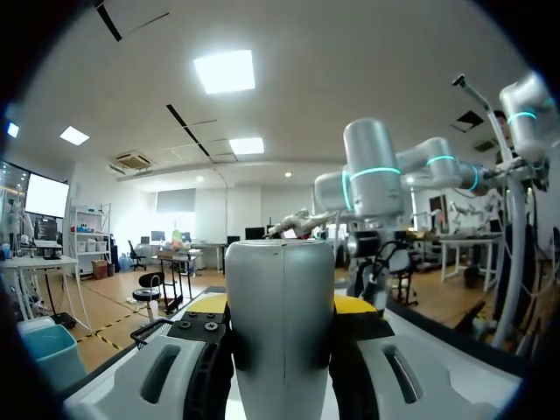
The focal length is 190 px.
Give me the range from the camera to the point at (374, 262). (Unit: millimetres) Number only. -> 264
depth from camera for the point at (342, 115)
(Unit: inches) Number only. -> 91.8
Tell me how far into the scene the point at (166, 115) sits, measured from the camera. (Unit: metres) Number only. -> 1.900
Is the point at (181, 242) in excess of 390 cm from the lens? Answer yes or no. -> No.
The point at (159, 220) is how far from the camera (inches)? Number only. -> 180.8
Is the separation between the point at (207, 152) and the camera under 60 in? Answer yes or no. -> No.
